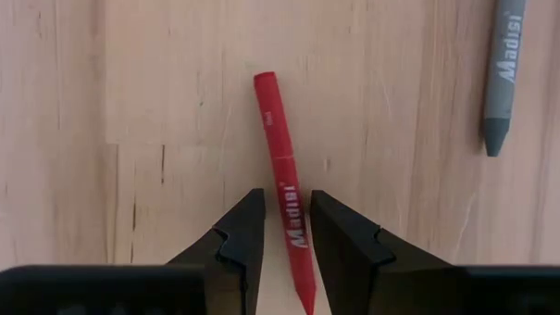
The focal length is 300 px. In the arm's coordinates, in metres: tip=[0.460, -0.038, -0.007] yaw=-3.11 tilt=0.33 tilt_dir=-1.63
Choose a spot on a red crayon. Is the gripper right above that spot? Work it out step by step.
Red crayon: at (280, 175)
Where the gripper would land: (291, 201)
Error right in the image ≈ -0.006 m
Error up in the image ≈ 0.010 m
Image right, in the arm's axes = (cos(yaw), sin(yaw)) = (cos(-3.11), sin(-3.11)) = (-1.000, -0.032)
Image up, in the arm's axes = (-sin(yaw), cos(yaw)) = (0.032, -1.000)
Move = error right × image right + error up × image up = -0.006 × (-1.000, -0.032) + 0.010 × (0.032, -1.000) = (0.006, -0.010) m
New position = tip + move = (0.460, -0.038) + (0.006, -0.010) = (0.466, -0.048) m
Length of the move = √(0.006² + (-0.010)²) = 0.012 m
Lined up (within 0.02 m)? 0.012 < 0.02, so yes
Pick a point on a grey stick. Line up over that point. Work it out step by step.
Grey stick: at (504, 65)
Where the gripper would land: (291, 201)
Error right in the image ≈ 0.069 m
Error up in the image ≈ 0.047 m
Image right, in the arm's axes = (cos(yaw), sin(yaw)) = (cos(-3.11), sin(-3.11)) = (-1.000, -0.032)
Image up, in the arm's axes = (-sin(yaw), cos(yaw)) = (0.032, -1.000)
Move = error right × image right + error up × image up = 0.069 × (-1.000, -0.032) + 0.047 × (0.032, -1.000) = (-0.067, -0.049) m
New position = tip + move = (0.460, -0.038) + (-0.067, -0.049) = (0.393, -0.087) m
Length of the move = √((-0.067)² + (-0.049)²) = 0.083 m
Lined up already (within 0.02 m)? 0.083 ≥ 0.02, so no
